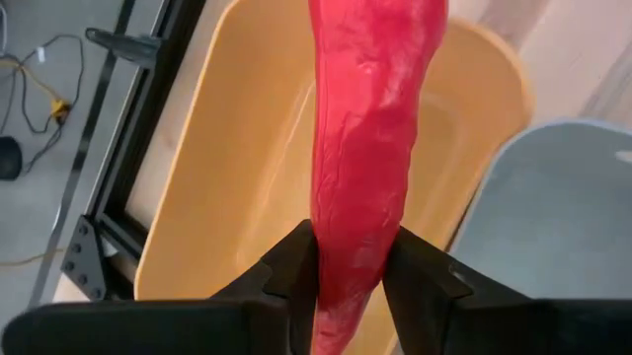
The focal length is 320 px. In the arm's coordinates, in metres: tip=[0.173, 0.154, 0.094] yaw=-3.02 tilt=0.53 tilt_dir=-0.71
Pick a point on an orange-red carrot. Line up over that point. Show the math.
Orange-red carrot: pixel (370, 117)
Where the gripper would land: (348, 236)
Offset right in the picture ≈ 0.016 m
Offset up in the picture ≈ 0.031 m
Picture right, in the arm's axes = (cos(yaw), sin(yaw)) = (cos(-3.02), sin(-3.02)) = (-0.993, -0.121)
Picture up, in the arm's axes = (-sin(yaw), cos(yaw)) = (0.121, -0.993)
Move = offset right · picture right + offset up · picture up = 0.016 · (-0.993, -0.121) + 0.031 · (0.121, -0.993) = (-0.012, -0.033) m
New position = tip + move = (0.173, 0.154) + (-0.012, -0.033) = (0.161, 0.121) m
Distance to move = √((-0.012)² + (-0.033)²) = 0.035 m
Lined up already (within 0.02 m)? 0.035 ≥ 0.02, so no
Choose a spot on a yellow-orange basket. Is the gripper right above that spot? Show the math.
Yellow-orange basket: pixel (222, 157)
Where the gripper would land: (348, 236)
Offset right in the picture ≈ -0.092 m
Offset up in the picture ≈ 0.036 m
Picture right, in the arm's axes = (cos(yaw), sin(yaw)) = (cos(-3.02), sin(-3.02)) = (-0.993, -0.121)
Picture up, in the arm's axes = (-sin(yaw), cos(yaw)) = (0.121, -0.993)
Move = offset right · picture right + offset up · picture up = -0.092 · (-0.993, -0.121) + 0.036 · (0.121, -0.993) = (0.096, -0.025) m
New position = tip + move = (0.173, 0.154) + (0.096, -0.025) = (0.269, 0.129) m
Distance to move = √(0.096² + (-0.025)²) = 0.099 m
Lined up (within 0.02 m)? 0.099 ≥ 0.02, so no
